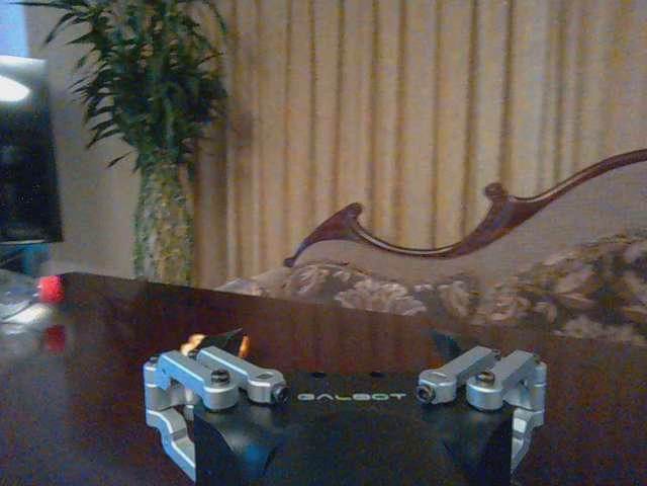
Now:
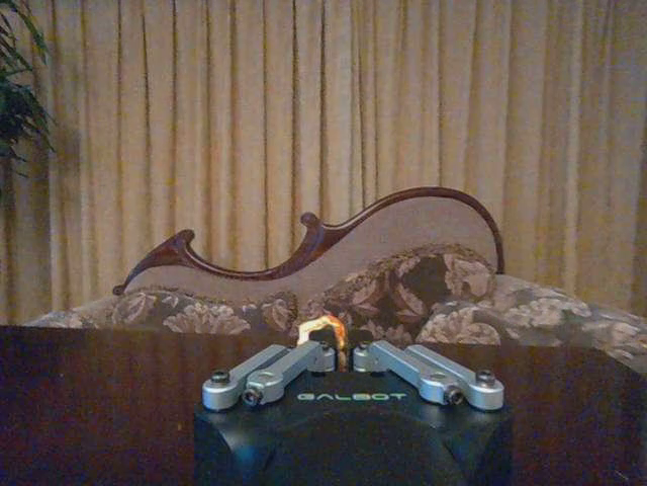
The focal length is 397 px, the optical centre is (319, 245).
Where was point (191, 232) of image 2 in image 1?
[359, 206]
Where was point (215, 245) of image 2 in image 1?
[379, 220]
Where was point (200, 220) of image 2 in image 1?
[364, 194]
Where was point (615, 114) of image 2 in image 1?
out of view
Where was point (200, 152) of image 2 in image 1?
[366, 123]
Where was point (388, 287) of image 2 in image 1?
[611, 274]
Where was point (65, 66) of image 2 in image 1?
[242, 50]
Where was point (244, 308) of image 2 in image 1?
[418, 288]
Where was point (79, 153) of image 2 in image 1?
[252, 132]
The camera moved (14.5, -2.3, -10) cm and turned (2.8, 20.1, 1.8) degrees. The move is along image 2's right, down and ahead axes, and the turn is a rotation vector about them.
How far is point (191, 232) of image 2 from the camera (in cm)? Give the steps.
Same point in image 1: (359, 206)
Lens distortion: small
Corrected for the turn = (359, 206) rotated by (-2.8, -20.1, -1.8) degrees = (217, 226)
Shift in x = 217 - 191 = 26 px
Pixels from centre = 217 - 319 = -102 px
Depth = (focal length * move right - pixels from centre * move ahead) / shift = (397 * 14.5 - (-102) * (-10)) / 26 = (5756.5 - 1020) / 26 = 4736.5 / 26 = 182.2 cm
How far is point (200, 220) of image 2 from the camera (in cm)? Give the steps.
Same point in image 1: (364, 194)
Lens distortion: small
Corrected for the turn = (364, 194) rotated by (-2.8, -20.1, -1.8) degrees = (221, 214)
Shift in x = 221 - 200 = 21 px
Pixels from centre = 221 - 319 = -98 px
Depth = (focal length * move right - pixels from centre * move ahead) / shift = (397 * 14.5 - (-98) * (-10)) / 21 = (5756.5 - 980) / 21 = 4776.5 / 21 = 227.5 cm
